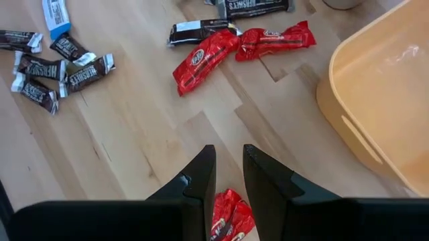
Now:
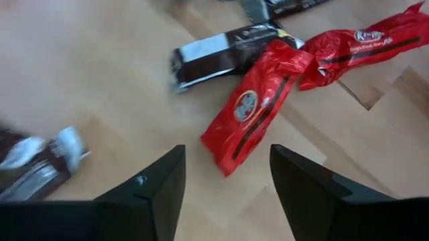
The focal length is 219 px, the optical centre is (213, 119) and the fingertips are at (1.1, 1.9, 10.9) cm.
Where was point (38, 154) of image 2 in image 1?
[92, 62]
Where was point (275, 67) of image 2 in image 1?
[218, 40]
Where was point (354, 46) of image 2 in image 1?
[262, 37]
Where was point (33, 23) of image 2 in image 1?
out of view
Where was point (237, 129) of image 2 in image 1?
[191, 69]
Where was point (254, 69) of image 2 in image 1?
[206, 39]
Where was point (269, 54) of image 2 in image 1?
[217, 33]
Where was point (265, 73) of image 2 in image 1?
[212, 42]
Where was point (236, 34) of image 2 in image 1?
[206, 22]
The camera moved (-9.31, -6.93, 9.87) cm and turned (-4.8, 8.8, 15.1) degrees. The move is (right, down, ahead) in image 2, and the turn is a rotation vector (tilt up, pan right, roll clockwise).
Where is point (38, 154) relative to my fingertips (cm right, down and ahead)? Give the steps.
In image 1: (92, 62)
Lens distortion: small
With the camera's turn undone = (92, 62) rotated by (4.8, -8.8, -15.1) degrees = (25, 78)
Shift in y = 78 − 154 = -76 px
Pixels from centre = 78 − 119 = -41 px
Depth = (focal length × move down − pixels from centre × move ahead) / shift = (219 × (-6.93) − (-41) × 9.87) / (-76) = (-1517.67 − (-404.67)) / (-76) = -1113 / (-76) = 14.6 cm
Right of the camera ≈ -11.8 cm
Down from the camera ≈ 2.4 cm
From the fingertips = (right, down, depth) − fingertips = (-11.8, 2.4, 14.6) − (1.1, 1.9, 10.9) = (-12.9, 0.5, 3.7) cm
Would the fingertips close on that exact spot? no
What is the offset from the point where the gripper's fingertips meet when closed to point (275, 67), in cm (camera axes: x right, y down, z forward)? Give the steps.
In image 1: (218, 40)
Lens distortion: small
With the camera's turn undone = (218, 40) rotated by (4.8, -8.8, -15.1) degrees = (160, 23)
Shift in x = 160 − 275 = -115 px
Pixels from centre = 160 − 213 = -53 px
Depth = (focal length × move right − pixels from centre × move ahead) / shift = (219 × (-9.31) − (-53) × 9.87) / (-115) = (-2038.89 − (-523.11)) / (-115) = -1515.78 / (-115) = 13.2 cm
Right of the camera = (x − centre x) × depth / focal length = (275 − 213) × 13.2 / 219 = 3.7 cm
Down from the camera = (y − centre y) × depth / focal length = (67 − 119) × 13.2 / 219 = -3.1 cm
From the fingertips = (right, down, depth) − fingertips = (3.7, -3.1, 13.2) − (1.1, 1.9, 10.9) = (2.6, -5.0, 2.3) cm
Would the fingertips close on that exact spot? no
